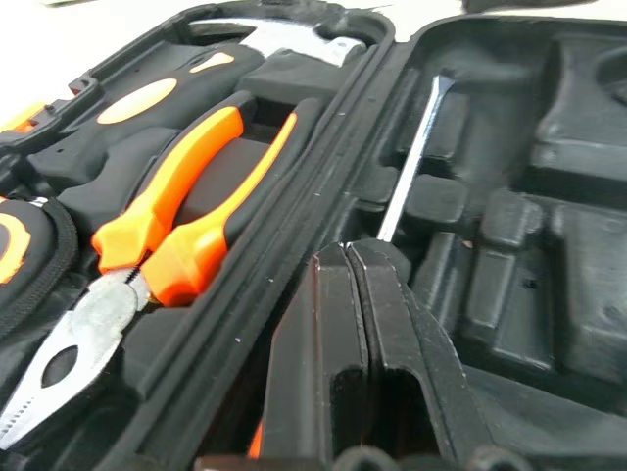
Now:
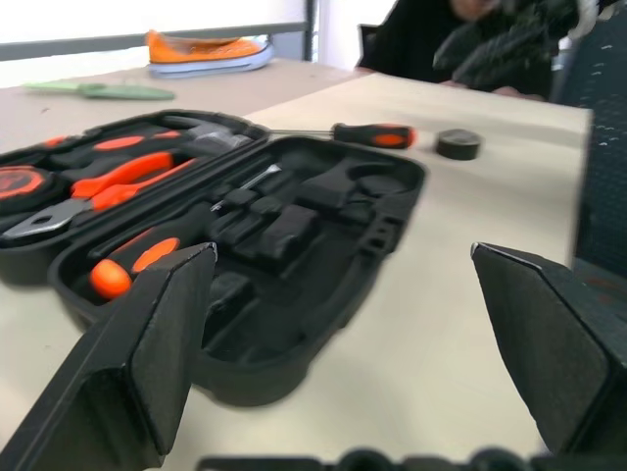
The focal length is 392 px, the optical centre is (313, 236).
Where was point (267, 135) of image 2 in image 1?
[392, 30]
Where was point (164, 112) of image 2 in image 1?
[184, 16]
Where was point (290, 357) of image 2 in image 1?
out of view
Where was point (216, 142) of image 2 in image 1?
[304, 62]
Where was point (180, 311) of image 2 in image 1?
on the gripper
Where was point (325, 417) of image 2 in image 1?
out of view
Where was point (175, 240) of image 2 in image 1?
hidden
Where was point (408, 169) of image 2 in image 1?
out of view
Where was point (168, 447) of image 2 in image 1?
on the gripper
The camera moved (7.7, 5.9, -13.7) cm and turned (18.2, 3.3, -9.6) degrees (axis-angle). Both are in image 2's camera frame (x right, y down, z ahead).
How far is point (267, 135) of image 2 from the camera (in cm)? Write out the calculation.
In image 1: (392, 30)
Lens distortion: small
Corrected for the turn = (392, 30) rotated by (-18.2, -3.3, 9.6) degrees = (382, 183)
Shift in x = 382 − 267 = 115 px
Pixels from centre = 382 − 313 = 69 px
Depth = (focal length × move right − pixels from centre × move ahead) ÷ shift = (392 × 7.7 − 69 × (-13.7)) ÷ 115 = (3018.4 − (-945.3)) ÷ 115 = 3963.7 ÷ 115 = 34.5 cm
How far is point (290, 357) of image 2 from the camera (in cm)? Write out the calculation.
In image 1: out of view, so can't triangulate
Depth by eye ≈ 14.9 cm
